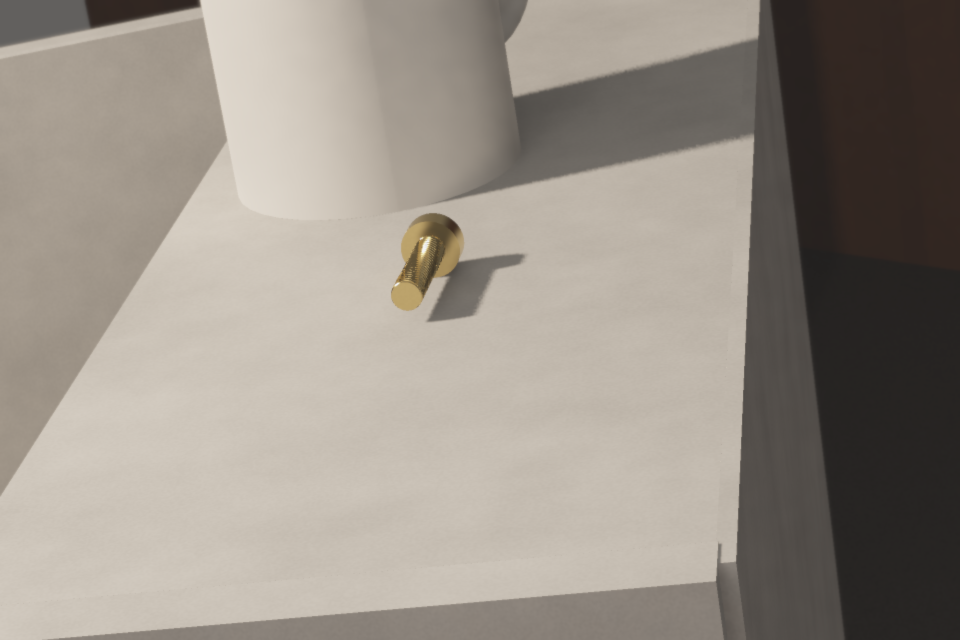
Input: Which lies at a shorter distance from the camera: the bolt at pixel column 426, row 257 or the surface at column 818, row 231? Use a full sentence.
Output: Out of the bolt at pixel column 426, row 257 and the surface at column 818, row 231, closest to the camera is the bolt at pixel column 426, row 257.
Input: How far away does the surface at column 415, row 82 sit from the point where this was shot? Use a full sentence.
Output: Measured from the camera, the surface at column 415, row 82 is 0.72 metres away.
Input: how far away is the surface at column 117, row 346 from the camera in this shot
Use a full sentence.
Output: The camera sees the surface at column 117, row 346 at a depth of 0.67 metres.
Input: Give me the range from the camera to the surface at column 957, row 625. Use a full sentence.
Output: From where the picture was taken, the surface at column 957, row 625 is about 3.51 metres away.
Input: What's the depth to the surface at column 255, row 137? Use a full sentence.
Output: The camera depth at the surface at column 255, row 137 is 0.74 metres.
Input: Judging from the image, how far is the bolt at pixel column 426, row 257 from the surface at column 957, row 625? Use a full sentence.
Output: A straight line from the bolt at pixel column 426, row 257 to the surface at column 957, row 625 would be 2.95 metres long.
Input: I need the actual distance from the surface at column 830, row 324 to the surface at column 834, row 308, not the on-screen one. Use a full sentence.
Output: The surface at column 834, row 308 lies at a distance from the surface at column 830, row 324 of about 0.07 metres.
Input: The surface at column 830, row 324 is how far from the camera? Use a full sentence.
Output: The surface at column 830, row 324 appears at a camera distance of 4.56 metres.
